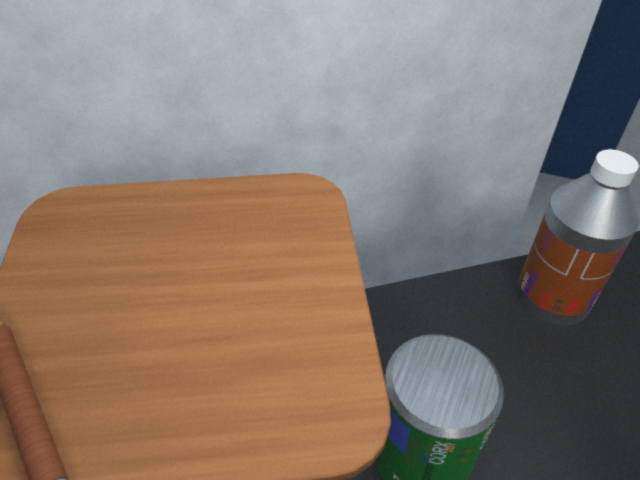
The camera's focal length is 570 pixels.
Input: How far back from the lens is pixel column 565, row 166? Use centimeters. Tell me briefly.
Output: 188.9 cm or so.
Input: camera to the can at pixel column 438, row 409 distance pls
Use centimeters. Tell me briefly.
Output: I'd estimate 34.2 cm.
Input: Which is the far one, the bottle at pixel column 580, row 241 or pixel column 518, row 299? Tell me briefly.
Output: Pixel column 518, row 299 is deeper.
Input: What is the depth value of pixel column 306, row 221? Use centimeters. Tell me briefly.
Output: Looks like 34.0 cm.
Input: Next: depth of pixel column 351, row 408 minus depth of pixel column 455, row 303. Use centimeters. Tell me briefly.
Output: Close to -28.4 cm.
